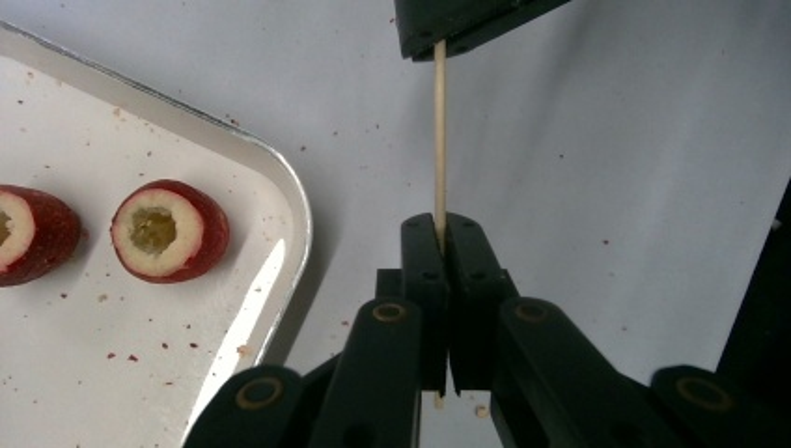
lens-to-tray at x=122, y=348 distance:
13 centimeters
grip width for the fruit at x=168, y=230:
3 centimeters
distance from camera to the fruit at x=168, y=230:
12 centimeters
